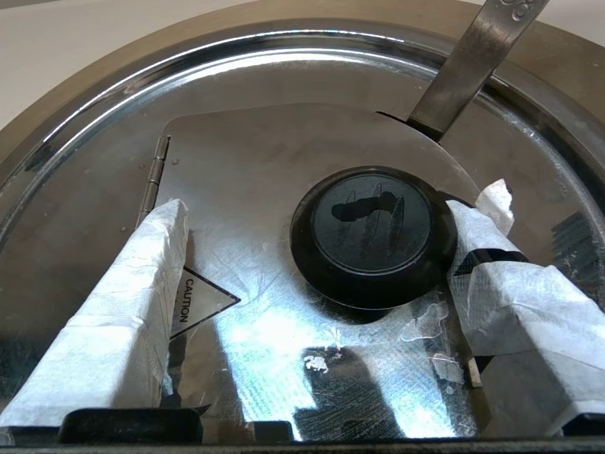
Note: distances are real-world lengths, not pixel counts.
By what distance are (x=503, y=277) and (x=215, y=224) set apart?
0.269 ft

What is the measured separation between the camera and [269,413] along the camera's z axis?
0.103m

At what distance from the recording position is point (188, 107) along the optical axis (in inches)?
6.87

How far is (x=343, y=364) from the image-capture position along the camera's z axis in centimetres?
10.7

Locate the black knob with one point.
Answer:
[371,234]

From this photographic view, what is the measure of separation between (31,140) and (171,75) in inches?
2.64

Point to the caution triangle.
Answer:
[198,299]

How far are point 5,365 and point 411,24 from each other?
0.206 meters

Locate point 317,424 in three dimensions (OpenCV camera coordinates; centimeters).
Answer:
(0.4, 4.9, 10.1)

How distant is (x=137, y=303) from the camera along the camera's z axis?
81mm

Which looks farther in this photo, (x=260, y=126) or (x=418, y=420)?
(x=260, y=126)

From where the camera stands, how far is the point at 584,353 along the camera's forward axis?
7.2 centimetres

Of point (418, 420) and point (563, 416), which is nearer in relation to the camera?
point (563, 416)

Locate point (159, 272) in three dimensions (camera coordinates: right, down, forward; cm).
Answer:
(-3.3, 1.1, 9.2)

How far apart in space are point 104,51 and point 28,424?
0.209 m

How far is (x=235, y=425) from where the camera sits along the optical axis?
10.1 cm

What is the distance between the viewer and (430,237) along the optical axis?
0.338 ft

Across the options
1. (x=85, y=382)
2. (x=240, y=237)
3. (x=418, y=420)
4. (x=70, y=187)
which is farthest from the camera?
(x=70, y=187)

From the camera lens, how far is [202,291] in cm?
11.9
